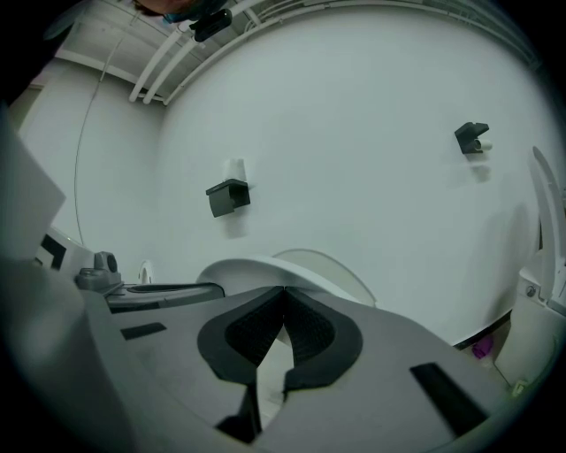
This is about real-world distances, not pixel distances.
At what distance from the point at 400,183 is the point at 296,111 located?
1.689 feet

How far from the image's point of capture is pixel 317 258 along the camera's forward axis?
237 mm

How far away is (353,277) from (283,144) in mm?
539

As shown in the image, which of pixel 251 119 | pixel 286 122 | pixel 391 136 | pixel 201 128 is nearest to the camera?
pixel 391 136

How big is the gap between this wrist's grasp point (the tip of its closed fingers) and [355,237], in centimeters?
41.4

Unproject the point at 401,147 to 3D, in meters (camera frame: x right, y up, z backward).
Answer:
(0.422, 0.266, -0.357)

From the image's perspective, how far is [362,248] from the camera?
426 millimetres

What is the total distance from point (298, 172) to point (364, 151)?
0.260m

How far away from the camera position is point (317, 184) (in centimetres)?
47.8

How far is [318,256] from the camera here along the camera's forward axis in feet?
0.779

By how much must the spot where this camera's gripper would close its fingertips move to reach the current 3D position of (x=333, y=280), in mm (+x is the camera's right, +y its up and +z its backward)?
(94, -53, -111)

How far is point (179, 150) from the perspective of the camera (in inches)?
32.32

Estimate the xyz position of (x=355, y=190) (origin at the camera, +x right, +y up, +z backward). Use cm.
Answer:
(24.5, 10.4, -43.0)

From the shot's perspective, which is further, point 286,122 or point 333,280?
point 286,122

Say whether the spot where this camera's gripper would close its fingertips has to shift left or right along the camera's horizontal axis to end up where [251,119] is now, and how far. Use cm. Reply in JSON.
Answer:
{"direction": "left", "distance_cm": 16.2}

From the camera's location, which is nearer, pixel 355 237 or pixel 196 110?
pixel 355 237

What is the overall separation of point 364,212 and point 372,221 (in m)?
0.041

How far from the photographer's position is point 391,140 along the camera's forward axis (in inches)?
14.53

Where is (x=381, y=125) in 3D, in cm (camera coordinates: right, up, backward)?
(36.7, 36.2, -37.6)

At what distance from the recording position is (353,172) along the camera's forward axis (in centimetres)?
43.0

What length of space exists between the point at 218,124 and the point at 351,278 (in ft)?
3.177

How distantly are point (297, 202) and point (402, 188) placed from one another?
38.7 cm

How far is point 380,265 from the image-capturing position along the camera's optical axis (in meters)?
0.401

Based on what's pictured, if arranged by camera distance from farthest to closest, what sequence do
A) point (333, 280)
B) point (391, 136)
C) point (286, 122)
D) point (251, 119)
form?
1. point (251, 119)
2. point (286, 122)
3. point (391, 136)
4. point (333, 280)

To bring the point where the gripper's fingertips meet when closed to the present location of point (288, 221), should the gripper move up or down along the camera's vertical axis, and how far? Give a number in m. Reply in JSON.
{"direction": "up", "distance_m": 0.048}

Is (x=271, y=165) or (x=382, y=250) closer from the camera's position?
(x=382, y=250)

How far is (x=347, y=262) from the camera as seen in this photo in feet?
1.460
